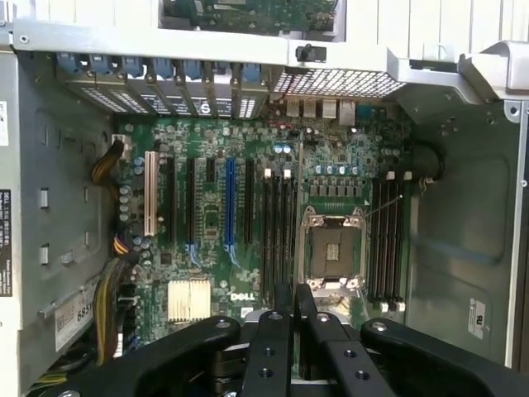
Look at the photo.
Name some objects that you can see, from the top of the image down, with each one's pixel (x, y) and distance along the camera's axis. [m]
1. green circuit board: [268, 17], 0.315 m
2. black RAM slot: [210, 163], 0.345 m
3. black RAM slot: [250, 164], 0.349 m
4. black yellow cable bundle: [101, 171], 0.273 m
5. black RAM slot: [190, 175], 0.344 m
6. blue expansion slot: [230, 197], 0.348 m
7. black RAM slot: [288, 198], 0.355 m
8. black RAM slot: [275, 200], 0.354 m
9. black RAM slot: [384, 213], 0.369 m
10. green motherboard: [216, 214], 0.350 m
11. black RAM slot: [171, 220], 0.342 m
12. black RAM slot: [294, 226], 0.358 m
13. black RAM slot: [376, 227], 0.370 m
14. black RAM slot: [280, 227], 0.356 m
15. black RAM slot: [398, 238], 0.373 m
16. black RAM slot: [267, 241], 0.356 m
17. black RAM slot: [389, 280], 0.374 m
18. black yellow cable bundle: [105, 302], 0.259 m

